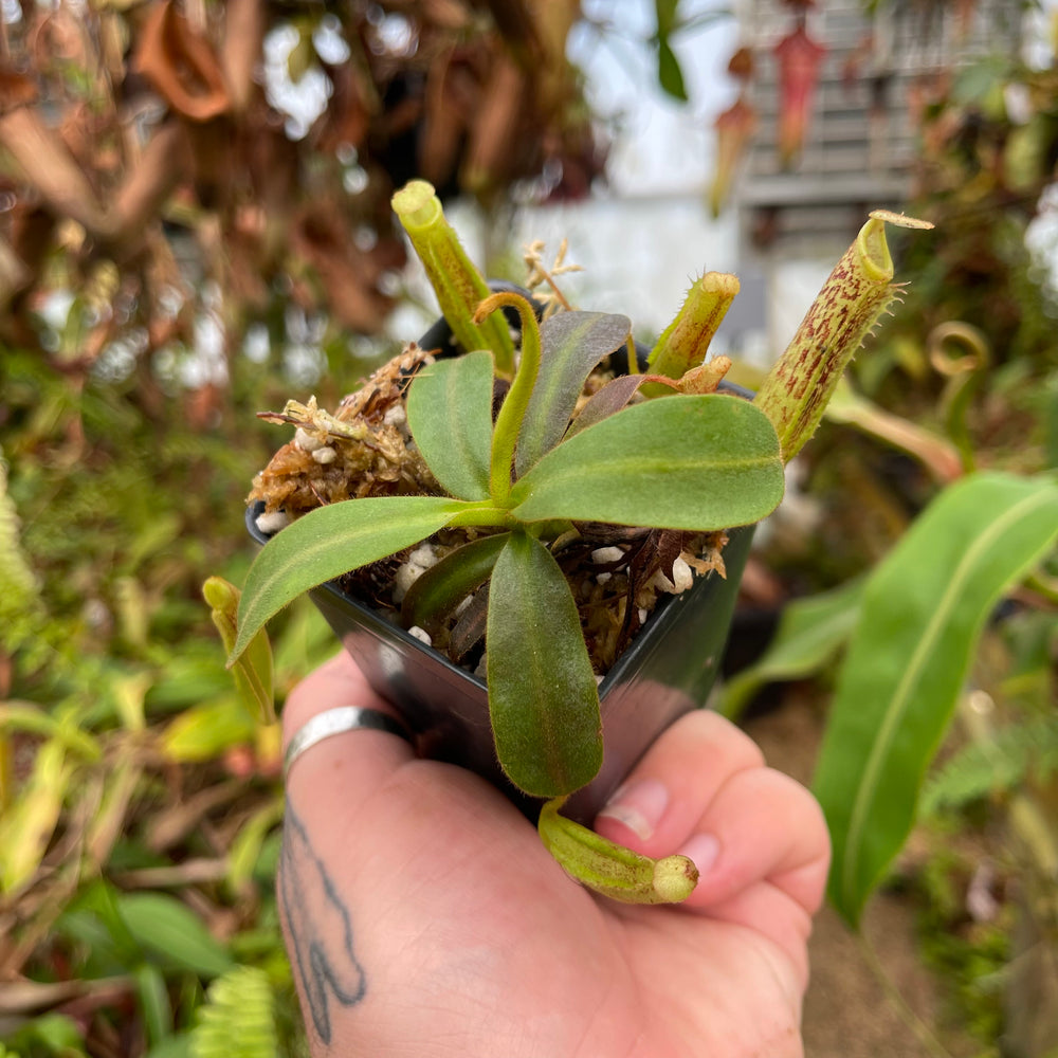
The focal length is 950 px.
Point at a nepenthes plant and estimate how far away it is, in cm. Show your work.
Location: (552, 493)
Edges: (235, 662), (880, 213)
Size in the image = √((880 − 235)² + (662 − 213)²) = 786 px
True size ≈ 11.6 cm
Depth = focal length × true size ÷ size in the image = 950 × 11.6 ÷ 786 = 14.0 cm
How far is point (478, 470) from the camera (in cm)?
14.2
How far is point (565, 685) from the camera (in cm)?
13.4
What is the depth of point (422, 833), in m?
0.185
